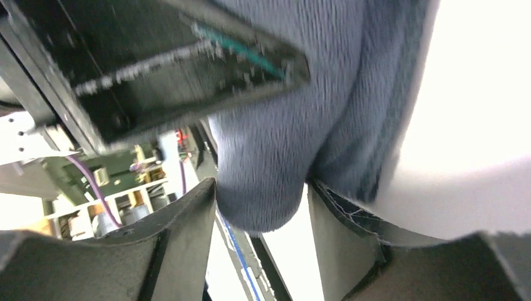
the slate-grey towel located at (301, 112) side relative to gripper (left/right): right
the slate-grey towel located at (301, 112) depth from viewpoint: 104 mm
